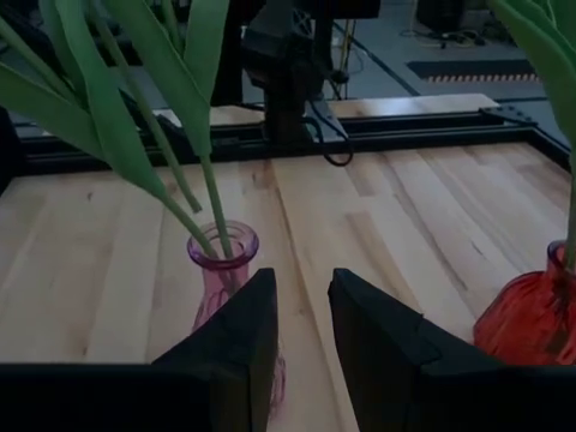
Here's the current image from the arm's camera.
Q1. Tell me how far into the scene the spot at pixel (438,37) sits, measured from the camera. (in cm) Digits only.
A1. 388.2

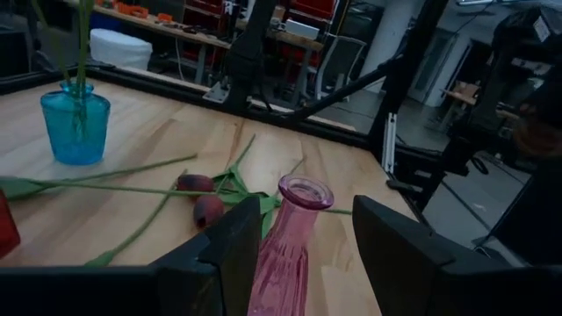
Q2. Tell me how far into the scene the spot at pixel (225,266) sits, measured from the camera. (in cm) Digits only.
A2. 6.2

